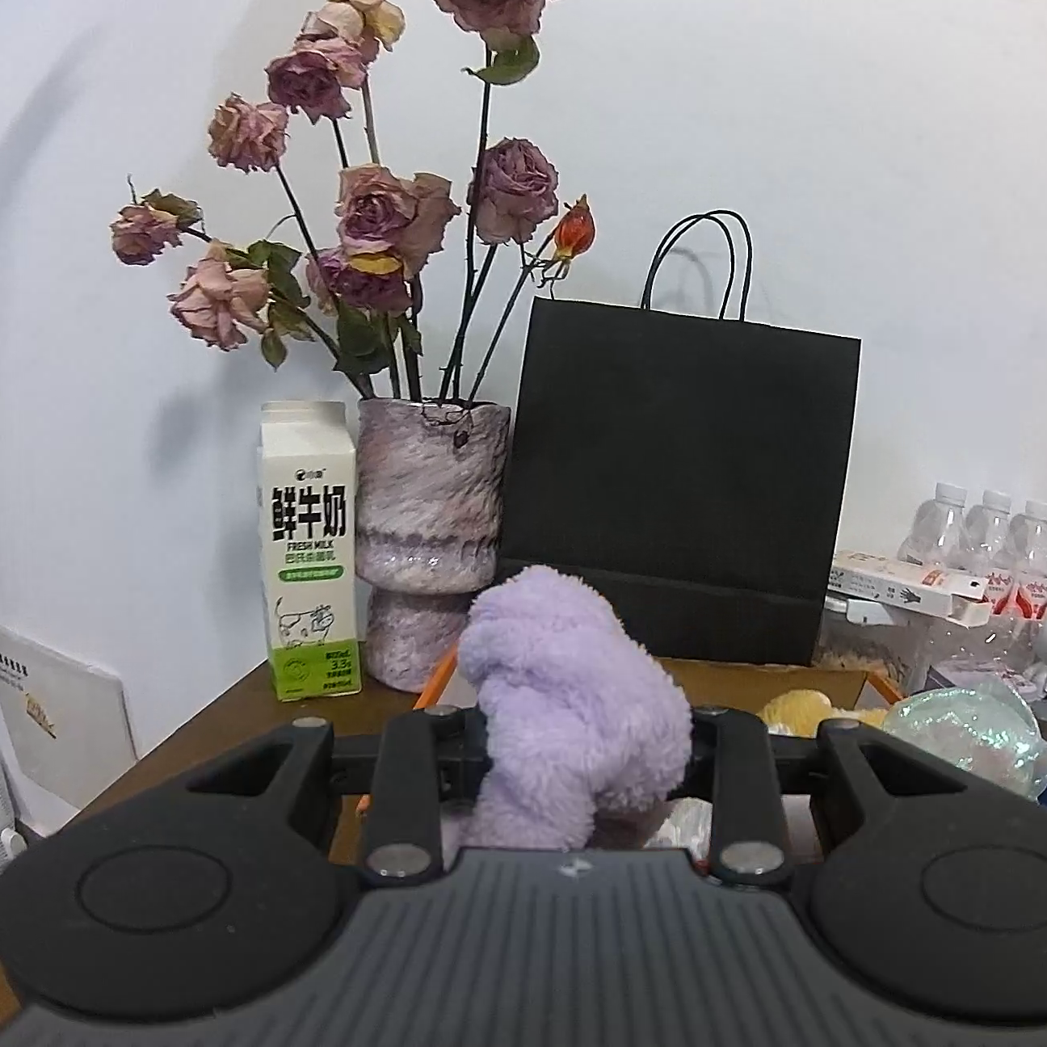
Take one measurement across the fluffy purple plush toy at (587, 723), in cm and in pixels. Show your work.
Physical size ~ 3.8 cm
Opposite edges: (480, 713), (692, 733)
Apparent size = sqrt((692 - 480)**2 + (733 - 713)**2) = 213 px
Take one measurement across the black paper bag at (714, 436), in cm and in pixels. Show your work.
Physical size ~ 25.1 cm
Opposite edges: (517, 405), (848, 458)
Apparent size = sqrt((848 - 517)**2 + (458 - 405)**2) = 335 px
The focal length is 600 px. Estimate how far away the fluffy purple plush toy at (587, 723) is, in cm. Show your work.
Distance = focal length * physical size / apparent size = 600 * 3.8 / 213 = 10.7 cm
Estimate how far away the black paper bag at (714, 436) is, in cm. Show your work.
Distance = focal length * physical size / apparent size = 600 * 25.1 / 335 = 45.0 cm
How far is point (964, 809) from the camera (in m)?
0.061
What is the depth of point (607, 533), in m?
0.454
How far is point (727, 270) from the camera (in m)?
0.511
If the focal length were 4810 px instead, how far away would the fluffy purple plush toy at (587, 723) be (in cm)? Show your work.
Distance = focal length * physical size / apparent size = 4810 * 3.8 / 213 = 85.8 cm
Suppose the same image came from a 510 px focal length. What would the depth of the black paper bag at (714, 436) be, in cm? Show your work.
Distance = focal length * physical size / apparent size = 510 * 25.1 / 335 = 38.2 cm
